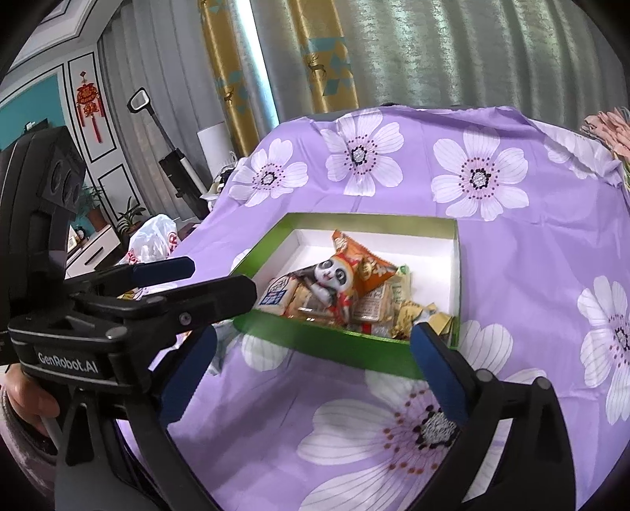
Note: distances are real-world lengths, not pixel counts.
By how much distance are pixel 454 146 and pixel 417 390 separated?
493mm

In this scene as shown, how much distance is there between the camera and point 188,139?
4.275ft

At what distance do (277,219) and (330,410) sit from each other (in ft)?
1.339

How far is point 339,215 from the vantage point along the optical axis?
36.2cm

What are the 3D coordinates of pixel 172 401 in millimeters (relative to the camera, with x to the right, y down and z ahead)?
(-50, 50, 61)

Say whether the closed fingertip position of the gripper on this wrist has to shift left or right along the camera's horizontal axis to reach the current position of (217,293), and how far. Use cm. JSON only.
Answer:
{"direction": "left", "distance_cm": 4.2}

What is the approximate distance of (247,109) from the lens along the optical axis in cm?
105.5

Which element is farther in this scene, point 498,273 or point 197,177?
point 197,177

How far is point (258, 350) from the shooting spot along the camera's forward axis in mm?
279

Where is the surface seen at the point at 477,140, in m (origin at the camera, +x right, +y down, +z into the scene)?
(0.355, -0.257, 0.400)

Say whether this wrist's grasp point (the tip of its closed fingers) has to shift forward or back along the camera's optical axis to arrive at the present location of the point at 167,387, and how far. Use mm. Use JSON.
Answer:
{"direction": "back", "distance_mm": 68}

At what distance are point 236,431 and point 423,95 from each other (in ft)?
3.618

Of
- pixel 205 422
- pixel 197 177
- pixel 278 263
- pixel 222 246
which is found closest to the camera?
pixel 205 422

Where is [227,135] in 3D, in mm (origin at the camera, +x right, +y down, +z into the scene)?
(-464, -636, 1087)

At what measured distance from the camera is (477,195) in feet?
1.390

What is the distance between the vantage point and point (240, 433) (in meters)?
0.188

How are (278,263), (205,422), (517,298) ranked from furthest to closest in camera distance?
(278,263) > (517,298) > (205,422)

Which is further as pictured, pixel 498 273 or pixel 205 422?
pixel 498 273

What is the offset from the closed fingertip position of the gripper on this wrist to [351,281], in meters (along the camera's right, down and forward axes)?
(0.030, -0.015, 0.083)

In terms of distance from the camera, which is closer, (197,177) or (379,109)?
(379,109)

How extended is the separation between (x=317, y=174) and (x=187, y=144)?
1.234m

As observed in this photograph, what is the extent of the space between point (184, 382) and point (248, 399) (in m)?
0.187

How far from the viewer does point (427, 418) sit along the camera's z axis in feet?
0.548

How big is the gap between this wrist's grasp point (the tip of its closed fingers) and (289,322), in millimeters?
101

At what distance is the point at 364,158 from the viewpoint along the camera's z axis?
21.70 inches

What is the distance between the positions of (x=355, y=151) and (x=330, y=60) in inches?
23.18

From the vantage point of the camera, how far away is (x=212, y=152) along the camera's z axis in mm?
1078
